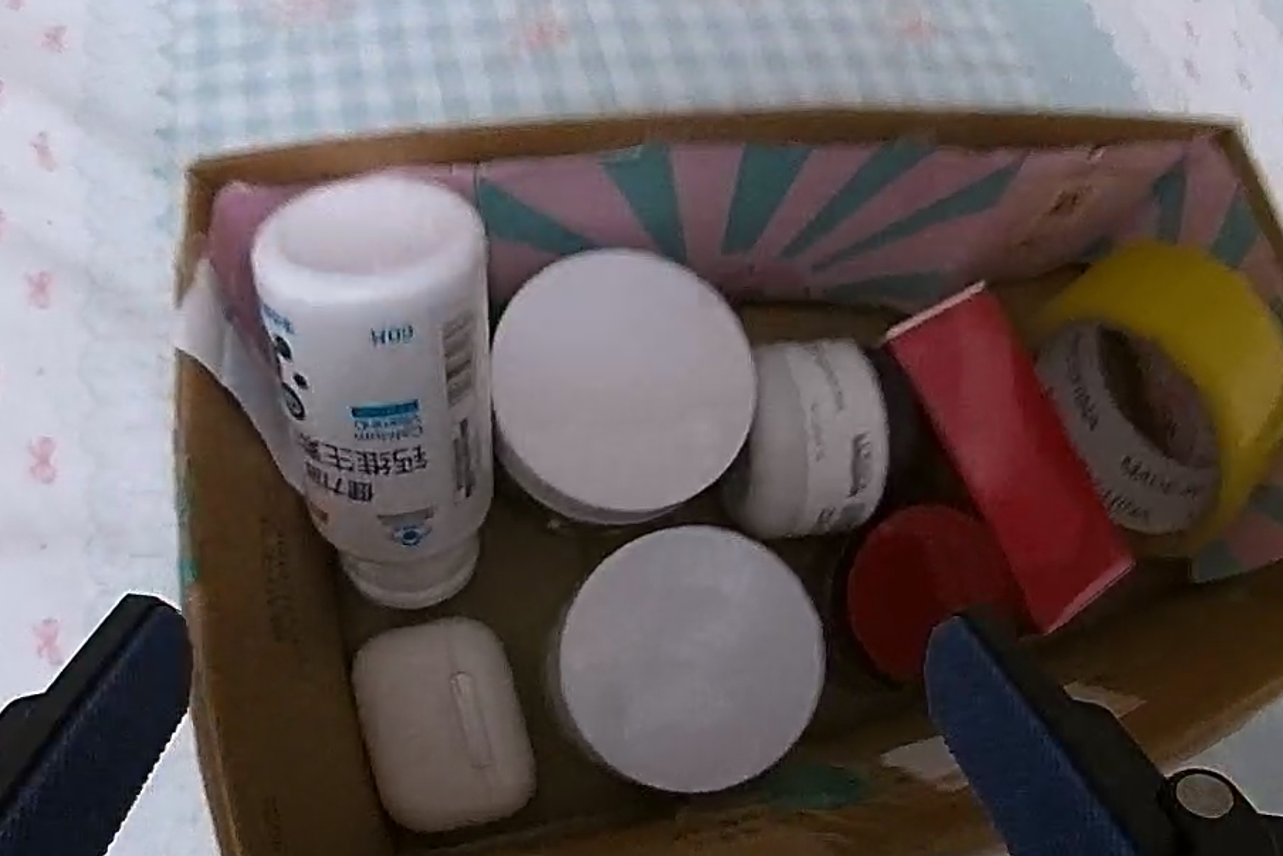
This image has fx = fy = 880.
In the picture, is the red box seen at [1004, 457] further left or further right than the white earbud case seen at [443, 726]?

right

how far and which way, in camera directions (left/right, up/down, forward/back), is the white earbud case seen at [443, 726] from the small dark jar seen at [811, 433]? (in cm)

9.5 cm left / 7.8 cm down / 0.0 cm forward

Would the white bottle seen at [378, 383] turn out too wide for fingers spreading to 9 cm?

no

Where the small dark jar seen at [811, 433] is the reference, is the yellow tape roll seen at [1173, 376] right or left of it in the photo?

right

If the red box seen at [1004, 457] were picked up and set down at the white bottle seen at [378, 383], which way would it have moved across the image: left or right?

left

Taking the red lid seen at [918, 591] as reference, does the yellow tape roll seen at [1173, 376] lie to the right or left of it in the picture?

right

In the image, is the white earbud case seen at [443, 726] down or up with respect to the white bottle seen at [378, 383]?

down

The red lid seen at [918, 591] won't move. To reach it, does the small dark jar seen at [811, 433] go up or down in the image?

down

